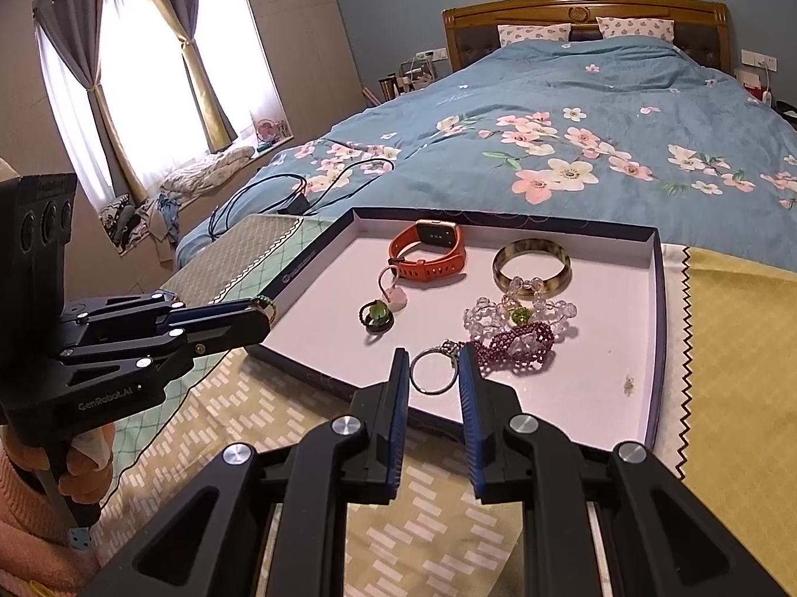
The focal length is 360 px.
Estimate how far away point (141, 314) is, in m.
0.147
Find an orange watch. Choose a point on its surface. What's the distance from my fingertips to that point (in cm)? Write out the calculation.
Where the fingertips would meet: pixel (434, 369), depth ≈ 12.9 cm
Orange watch: pixel (424, 232), depth ≈ 33.0 cm
Forward = object depth - fingertip depth = 33.0 - 12.9 = 20.1 cm
Right of the fingertips ≈ -0.7 cm
Down from the fingertips ≈ -7.3 cm
Distance = √(forward² + right² + down²) = √(20.1² + (-0.7)² + (-7.3)²) = 21.4 cm
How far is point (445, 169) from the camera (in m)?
0.590
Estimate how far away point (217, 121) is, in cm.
205.1
